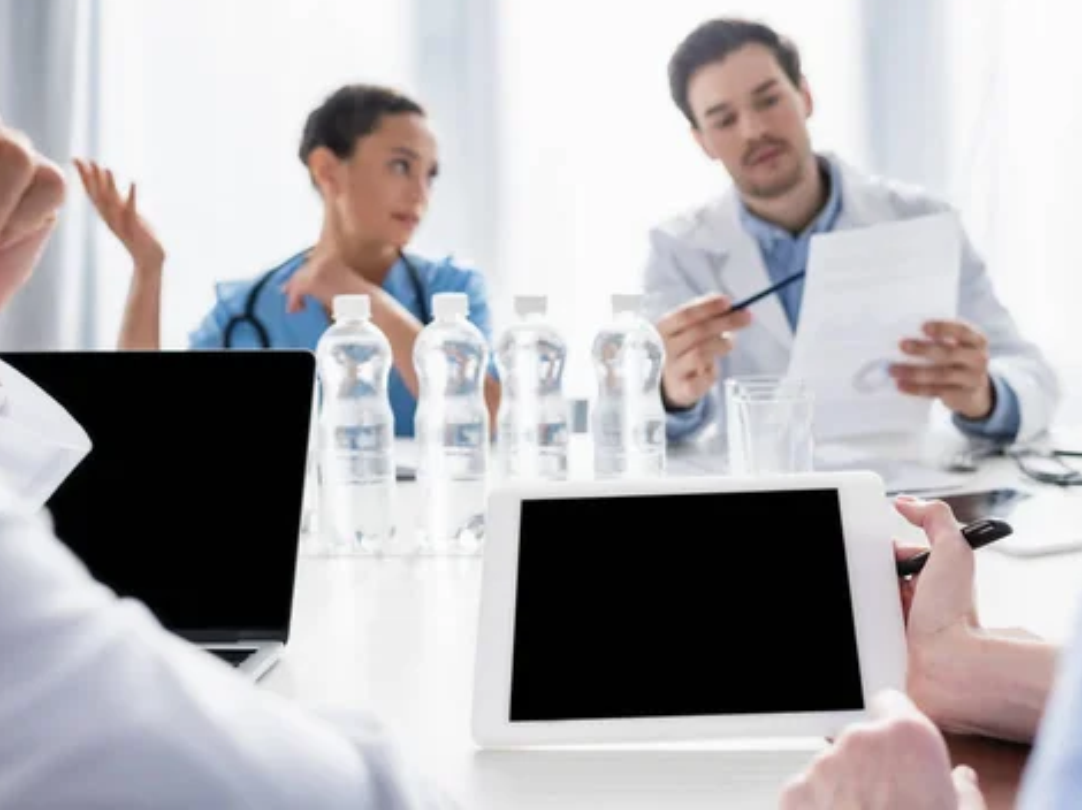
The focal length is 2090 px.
How far is the pen in hand at (x=970, y=535) from the glass of water at (x=770, y=424)? Answer in m.
They're about 0.39 metres apart.
How far is the plastic water bottle at (x=452, y=431) from the digital tablet at (x=684, y=610)? Answer in m.
They're about 0.54 metres apart.
How far is the laptop at (x=189, y=486) from the spot at (x=799, y=507)? Answer in m.
They're about 0.40 metres apart.
How far is the spot at (x=682, y=675) from the spot at (x=852, y=369)? Answer in m.
They're about 0.74 metres apart.
Would you say the plastic water bottle at (x=452, y=431) or the laptop at (x=189, y=486) is farther from the camera?
The plastic water bottle is the more distant one.
Work out which of the digital tablet at (x=684, y=610) and the glass of water at (x=770, y=424) is closer to the camera.
The digital tablet is closer.
